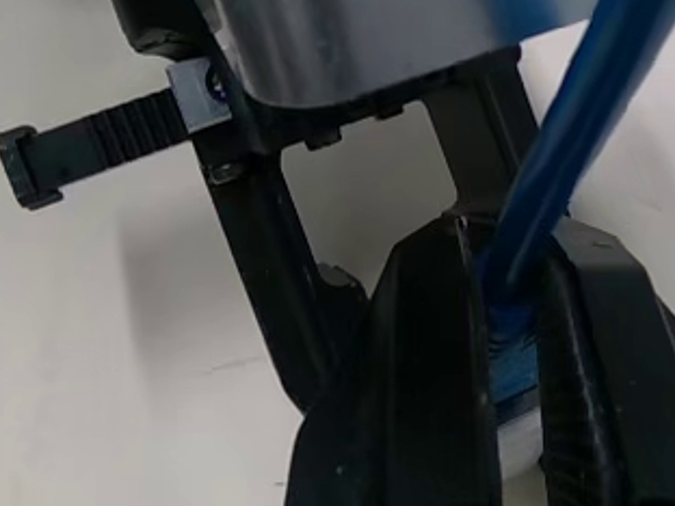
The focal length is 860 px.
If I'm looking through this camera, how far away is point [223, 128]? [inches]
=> 4.7 inches, roughly.
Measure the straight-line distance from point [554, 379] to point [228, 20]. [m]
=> It comes to 0.043 metres.
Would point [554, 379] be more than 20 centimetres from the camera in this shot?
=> No
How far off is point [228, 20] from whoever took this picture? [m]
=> Somewhere near 0.076 metres.
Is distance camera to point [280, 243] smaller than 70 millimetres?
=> No
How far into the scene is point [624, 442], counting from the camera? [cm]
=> The camera is 6.2 centimetres from point [624, 442].
